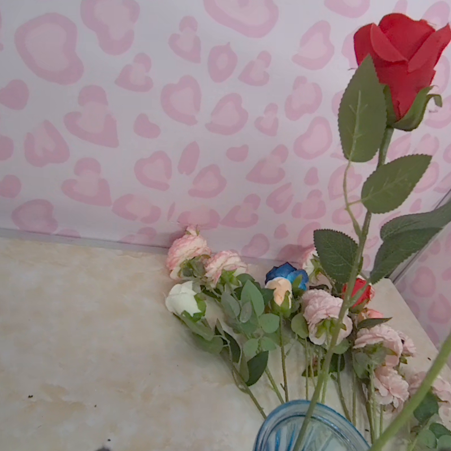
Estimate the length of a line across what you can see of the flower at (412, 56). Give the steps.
Physical size ≈ 4.6 cm
Opposite edges: (383, 17), (431, 82)
Size in pixels = √((431 - 383)² + (82 - 17)²) = 81 px
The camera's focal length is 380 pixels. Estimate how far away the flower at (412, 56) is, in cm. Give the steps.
Depth = focal length × physical size / size in pixels = 380 × 4.6 / 81 = 21.6 cm
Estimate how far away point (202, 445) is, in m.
0.449
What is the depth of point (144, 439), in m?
0.424
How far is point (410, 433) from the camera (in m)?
0.599
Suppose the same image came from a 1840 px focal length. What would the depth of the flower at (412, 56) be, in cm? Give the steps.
Depth = focal length × physical size / size in pixels = 1840 × 4.6 / 81 = 104.5 cm
